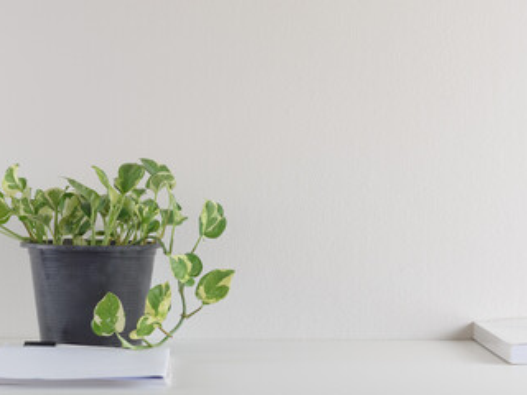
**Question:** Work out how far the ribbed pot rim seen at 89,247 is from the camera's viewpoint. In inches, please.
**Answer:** 62.8 in

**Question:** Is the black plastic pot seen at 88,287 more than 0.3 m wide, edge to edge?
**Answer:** No

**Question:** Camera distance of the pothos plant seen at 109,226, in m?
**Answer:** 1.606 m

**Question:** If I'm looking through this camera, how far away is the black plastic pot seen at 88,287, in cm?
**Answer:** 160.3 cm

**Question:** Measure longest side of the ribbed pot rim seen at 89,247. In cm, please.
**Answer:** 15.7 cm

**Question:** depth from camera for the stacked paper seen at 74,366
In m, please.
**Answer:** 1.500 m

